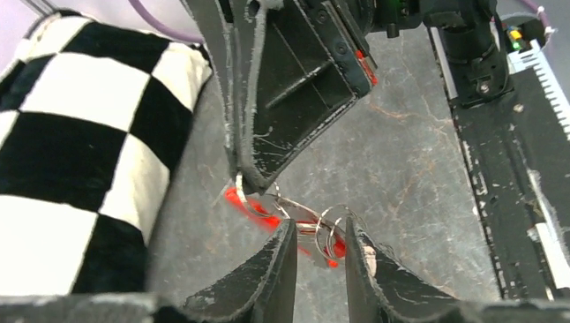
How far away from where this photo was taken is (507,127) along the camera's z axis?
0.450 metres

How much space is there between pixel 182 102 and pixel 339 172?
400mm

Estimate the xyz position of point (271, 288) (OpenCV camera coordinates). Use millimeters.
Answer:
(-3, 28, 83)

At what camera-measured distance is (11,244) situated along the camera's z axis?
52.9 cm

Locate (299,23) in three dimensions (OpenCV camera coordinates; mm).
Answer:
(7, -67, 188)

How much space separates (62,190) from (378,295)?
603 mm

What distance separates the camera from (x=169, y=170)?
739mm

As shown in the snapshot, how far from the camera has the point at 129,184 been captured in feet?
2.045

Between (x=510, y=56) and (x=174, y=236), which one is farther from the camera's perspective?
(x=174, y=236)

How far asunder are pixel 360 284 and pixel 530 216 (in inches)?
15.15

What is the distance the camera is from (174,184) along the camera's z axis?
753 millimetres

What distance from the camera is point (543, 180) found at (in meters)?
0.393

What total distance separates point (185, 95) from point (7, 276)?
1.439 feet

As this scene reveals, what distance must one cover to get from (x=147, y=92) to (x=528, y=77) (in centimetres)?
62.8

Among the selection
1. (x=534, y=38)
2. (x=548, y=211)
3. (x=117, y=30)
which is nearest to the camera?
(x=548, y=211)

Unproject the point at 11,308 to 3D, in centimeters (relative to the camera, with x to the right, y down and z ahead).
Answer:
(-2.4, 1.3, 3.5)

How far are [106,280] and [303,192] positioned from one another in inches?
12.03

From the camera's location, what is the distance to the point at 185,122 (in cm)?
80.5

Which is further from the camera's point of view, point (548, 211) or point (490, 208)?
point (490, 208)

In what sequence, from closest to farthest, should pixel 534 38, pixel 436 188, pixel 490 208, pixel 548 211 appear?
pixel 548 211
pixel 490 208
pixel 436 188
pixel 534 38

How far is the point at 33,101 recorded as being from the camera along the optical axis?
2.114 feet

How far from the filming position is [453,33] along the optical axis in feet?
1.619

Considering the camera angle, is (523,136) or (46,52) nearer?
(523,136)
